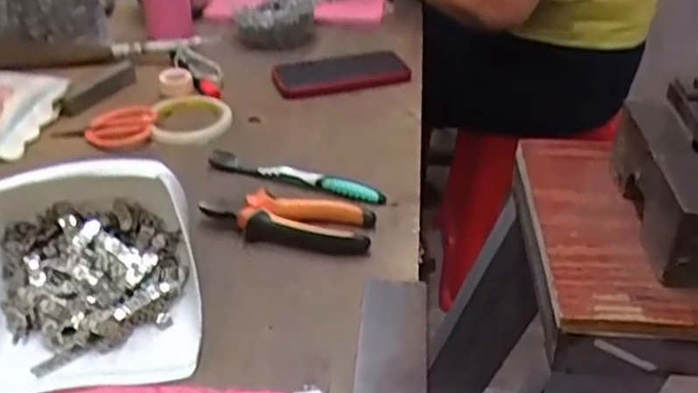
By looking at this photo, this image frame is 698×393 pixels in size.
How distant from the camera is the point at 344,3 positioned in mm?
1110

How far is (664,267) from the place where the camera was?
23.58 inches

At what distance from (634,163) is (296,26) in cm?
49.4

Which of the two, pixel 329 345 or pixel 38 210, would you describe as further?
pixel 38 210

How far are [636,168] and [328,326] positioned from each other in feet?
1.187

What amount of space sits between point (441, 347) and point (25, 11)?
0.724 meters

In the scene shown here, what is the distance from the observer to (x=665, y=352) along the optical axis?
58.3cm

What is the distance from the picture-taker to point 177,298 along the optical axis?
0.526 metres

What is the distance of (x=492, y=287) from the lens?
92.6 centimetres

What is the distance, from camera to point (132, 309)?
50.4cm

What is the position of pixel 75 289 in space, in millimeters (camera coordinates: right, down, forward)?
(-201, 68, 504)

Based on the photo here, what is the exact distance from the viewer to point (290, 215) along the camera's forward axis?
609 millimetres

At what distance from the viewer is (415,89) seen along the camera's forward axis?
833 millimetres

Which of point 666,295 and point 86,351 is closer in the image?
point 86,351

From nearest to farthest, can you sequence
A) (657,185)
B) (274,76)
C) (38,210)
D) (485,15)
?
(38,210), (657,185), (274,76), (485,15)

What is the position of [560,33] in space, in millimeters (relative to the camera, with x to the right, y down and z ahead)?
(384, -295, 1250)

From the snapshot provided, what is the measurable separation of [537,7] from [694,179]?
2.225 feet

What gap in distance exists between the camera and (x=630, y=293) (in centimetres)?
59.7

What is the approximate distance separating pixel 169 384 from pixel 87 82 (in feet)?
1.577

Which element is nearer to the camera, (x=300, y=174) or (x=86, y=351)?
(x=86, y=351)

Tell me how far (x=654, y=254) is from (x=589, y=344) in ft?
0.334

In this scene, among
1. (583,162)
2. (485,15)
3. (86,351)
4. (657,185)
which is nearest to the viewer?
(86,351)

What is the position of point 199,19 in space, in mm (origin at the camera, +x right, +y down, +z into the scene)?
(-227, -268, 1049)
